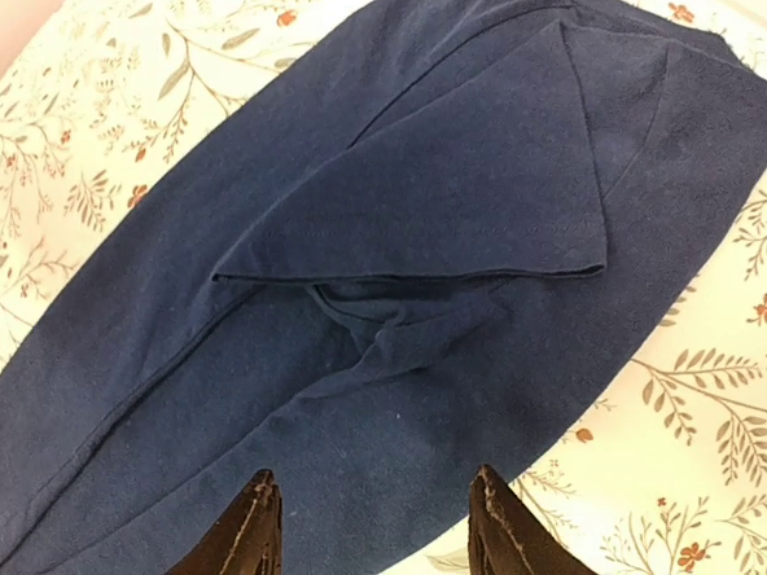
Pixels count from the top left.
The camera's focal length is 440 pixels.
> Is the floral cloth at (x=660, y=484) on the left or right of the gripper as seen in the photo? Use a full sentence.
For alignment with the floral cloth at (x=660, y=484), the direction of travel is right.
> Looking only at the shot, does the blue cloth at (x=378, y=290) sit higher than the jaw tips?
Yes.
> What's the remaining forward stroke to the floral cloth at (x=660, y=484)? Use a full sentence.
To be level with the floral cloth at (x=660, y=484), the gripper must still advance 2.2 cm.
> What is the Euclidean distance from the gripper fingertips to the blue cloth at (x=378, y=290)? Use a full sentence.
From the end effector fingertips to the blue cloth at (x=378, y=290) it is 9.1 cm.
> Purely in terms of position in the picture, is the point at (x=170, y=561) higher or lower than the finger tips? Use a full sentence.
In the picture, the point at (x=170, y=561) appears lower than the finger tips.
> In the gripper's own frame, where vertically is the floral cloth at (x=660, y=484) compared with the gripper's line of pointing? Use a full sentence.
According to the wrist camera, the floral cloth at (x=660, y=484) sits relative to the claw's center line at 5.2 cm down.
